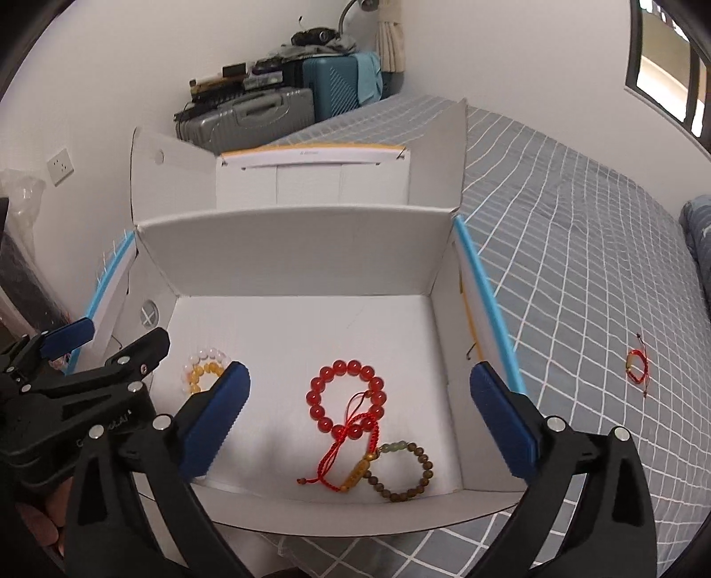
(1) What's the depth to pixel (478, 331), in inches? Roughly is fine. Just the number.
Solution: 7
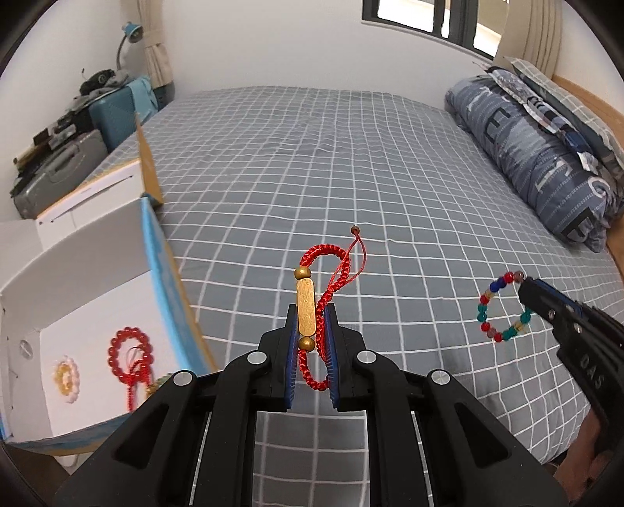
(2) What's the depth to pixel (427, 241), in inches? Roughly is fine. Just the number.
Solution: 15
